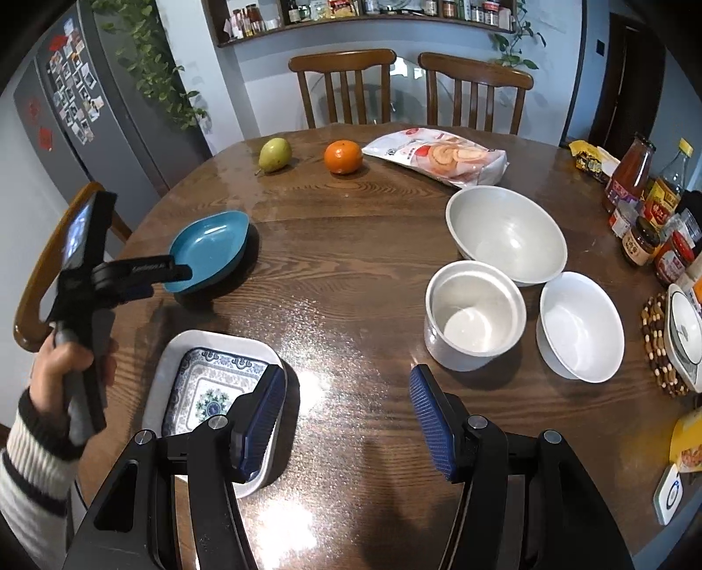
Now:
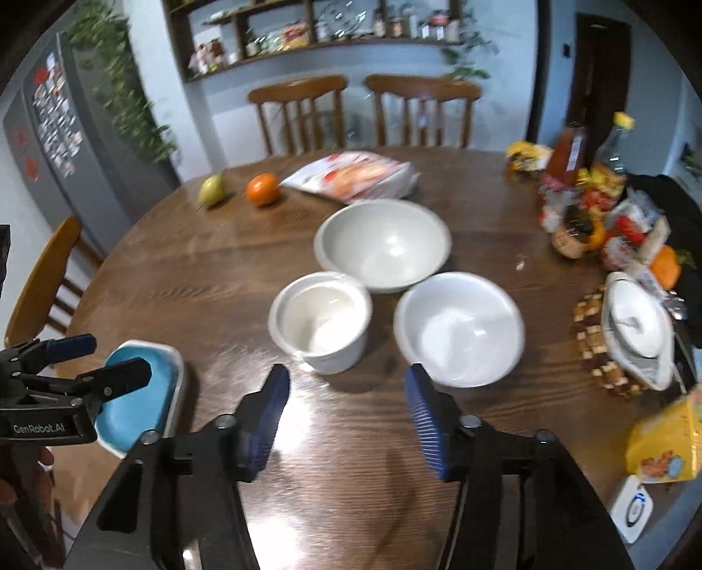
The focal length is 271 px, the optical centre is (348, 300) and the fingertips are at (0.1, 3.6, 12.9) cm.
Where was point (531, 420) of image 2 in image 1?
[615, 412]
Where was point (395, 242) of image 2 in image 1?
[510, 232]
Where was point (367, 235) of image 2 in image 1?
[481, 221]
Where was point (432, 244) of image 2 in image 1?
[550, 240]
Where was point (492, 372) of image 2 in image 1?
[603, 368]
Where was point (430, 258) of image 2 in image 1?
[547, 254]
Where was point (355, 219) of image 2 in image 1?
[470, 203]
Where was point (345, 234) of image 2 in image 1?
[461, 217]
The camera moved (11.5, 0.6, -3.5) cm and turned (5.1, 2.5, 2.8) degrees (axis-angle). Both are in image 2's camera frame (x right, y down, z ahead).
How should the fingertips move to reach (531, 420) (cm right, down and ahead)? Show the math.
Match in image 1: (615, 412)
Lens distortion: too large to triangulate
Estimated depth ≈ 20.1 cm
Right of the camera ≈ 17.9 cm
Down from the camera ≈ 11.8 cm
From the fingertips = (right, down, depth) − fingertips = (17.9, 11.8, 20.1) − (0.1, 3.6, 12.9) = (17.8, 8.2, 7.2) cm
Would the fingertips close on that exact spot? no
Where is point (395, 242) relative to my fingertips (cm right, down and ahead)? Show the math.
Match in image 1: (510, 232)
Lens distortion: too large to triangulate
Estimated depth ≈ 33.2 cm
Right of the camera ≈ 6.0 cm
Down from the camera ≈ -7.3 cm
From the fingertips = (right, down, depth) − fingertips = (6.0, -7.3, 33.2) − (0.1, 3.6, 12.9) = (5.9, -10.9, 20.3) cm
Would the fingertips close on that exact spot? no
